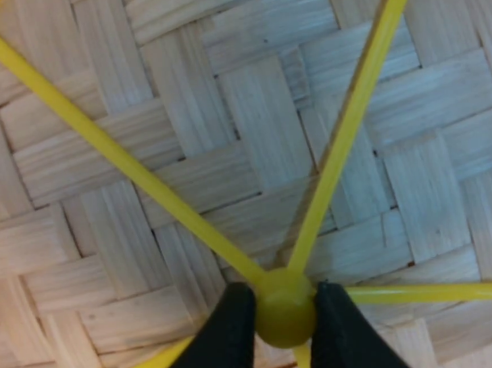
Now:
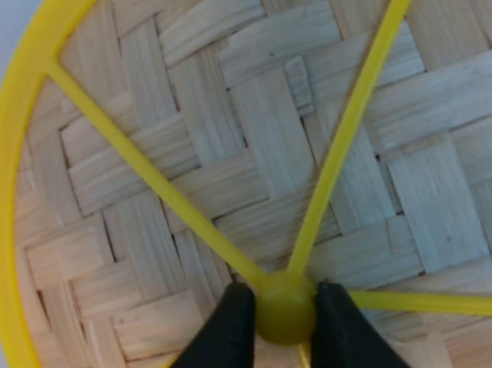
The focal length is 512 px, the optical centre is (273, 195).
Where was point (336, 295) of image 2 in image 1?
on the gripper
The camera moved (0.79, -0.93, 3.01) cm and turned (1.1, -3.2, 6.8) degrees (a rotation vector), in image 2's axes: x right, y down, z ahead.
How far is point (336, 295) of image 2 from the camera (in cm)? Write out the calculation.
In image 1: it moves with the camera, so can't triangulate
Depth ≈ 10.9 cm
